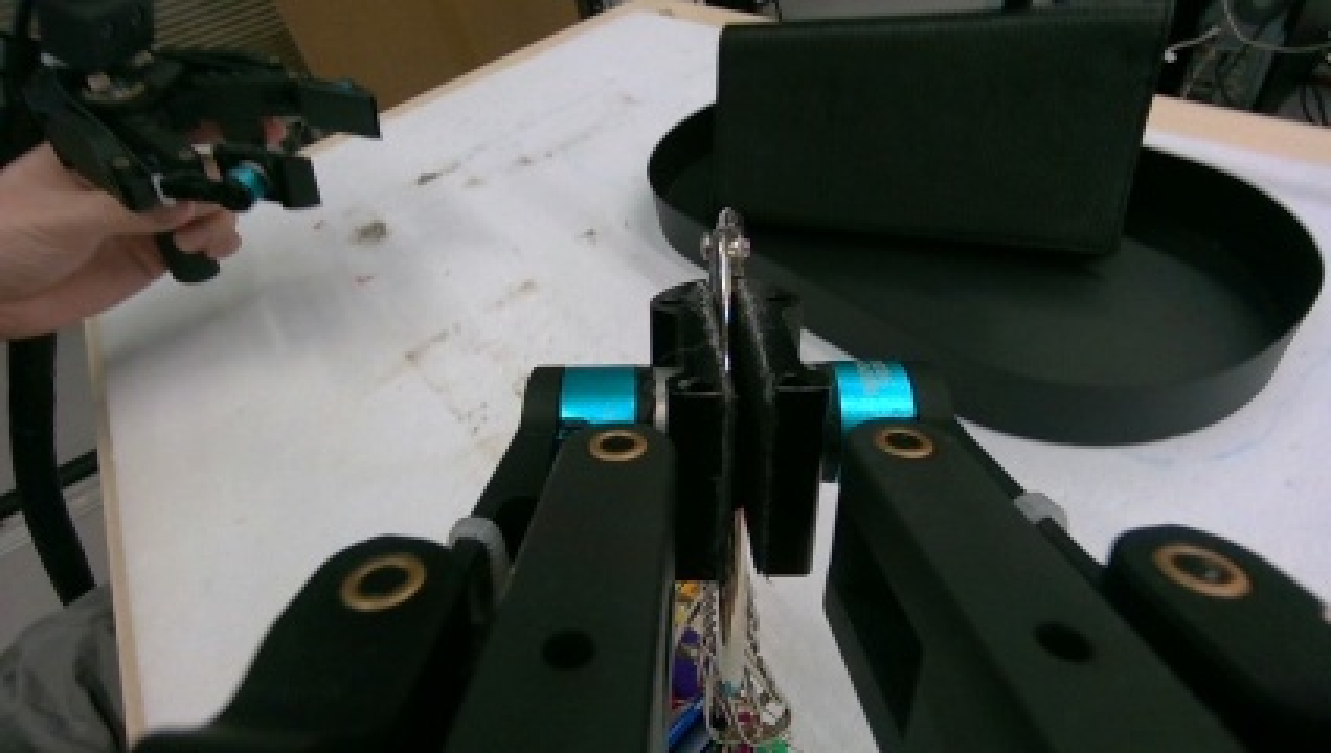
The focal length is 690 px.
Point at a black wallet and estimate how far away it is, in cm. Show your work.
Position in the image: (946, 127)
Edge pixels: (717, 127), (1144, 127)
Span in pixels = 1144 − 717 = 427 px
Physical span ≈ 18.2 cm
Distance = focal length × physical span ÷ span in pixels = 690 × 18.2 ÷ 427 = 29.4 cm
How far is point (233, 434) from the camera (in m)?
0.32
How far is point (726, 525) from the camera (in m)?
0.09
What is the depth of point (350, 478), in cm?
28.6
